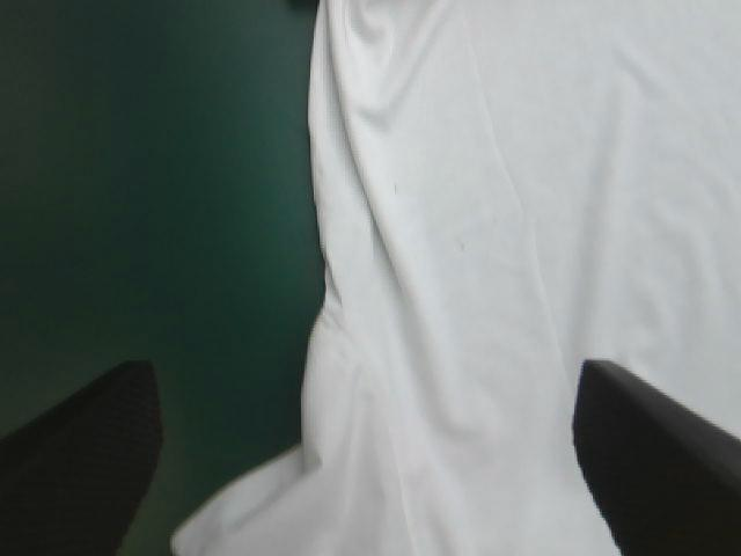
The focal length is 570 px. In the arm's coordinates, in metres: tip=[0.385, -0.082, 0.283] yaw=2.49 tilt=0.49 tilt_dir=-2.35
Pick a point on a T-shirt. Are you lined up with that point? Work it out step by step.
T-shirt: pixel (520, 268)
Going straight down, the gripper lands at: (344, 350)
Error right in the image ≈ 0.103 m
Error up in the image ≈ 0.045 m
Image right, in the arm's axes = (cos(yaw), sin(yaw)) = (cos(2.49), sin(2.49)) = (-0.795, 0.606)
Image up, in the arm's axes = (-sin(yaw), cos(yaw)) = (-0.606, -0.795)
Move = error right · image right + error up · image up = 0.103 · (-0.795, 0.606) + 0.045 · (-0.606, -0.795) = (-0.109, 0.027) m
New position = tip + move = (0.385, -0.082) + (-0.109, 0.027) = (0.276, -0.055) m
Length of the move = √((-0.109)² + 0.027²) = 0.112 m
Lined up (within 0.02 m)? 0.112 ≥ 0.02, so no
